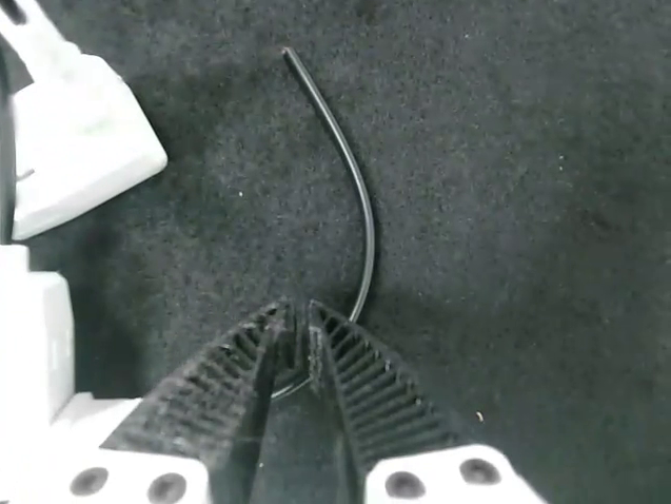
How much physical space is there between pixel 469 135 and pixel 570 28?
0.181ft

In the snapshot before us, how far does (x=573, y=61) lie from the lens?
0.171 m

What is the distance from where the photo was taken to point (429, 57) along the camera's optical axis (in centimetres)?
17.0

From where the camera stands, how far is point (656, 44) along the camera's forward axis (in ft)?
0.569

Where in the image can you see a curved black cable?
(366, 211)

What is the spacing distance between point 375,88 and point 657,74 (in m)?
0.105

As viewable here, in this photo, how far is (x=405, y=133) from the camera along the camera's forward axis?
16.8cm

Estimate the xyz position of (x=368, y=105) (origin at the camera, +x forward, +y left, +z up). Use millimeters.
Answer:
(169, -12, 52)

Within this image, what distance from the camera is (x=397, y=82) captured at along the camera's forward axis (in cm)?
16.9

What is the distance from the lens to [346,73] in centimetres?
16.9

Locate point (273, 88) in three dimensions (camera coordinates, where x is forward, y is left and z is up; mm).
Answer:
(168, 22, 58)

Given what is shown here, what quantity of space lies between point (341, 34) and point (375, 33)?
1.2 centimetres

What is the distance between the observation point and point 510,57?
171 millimetres

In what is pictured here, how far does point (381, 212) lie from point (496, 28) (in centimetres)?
7.9

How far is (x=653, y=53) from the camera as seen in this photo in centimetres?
17.3
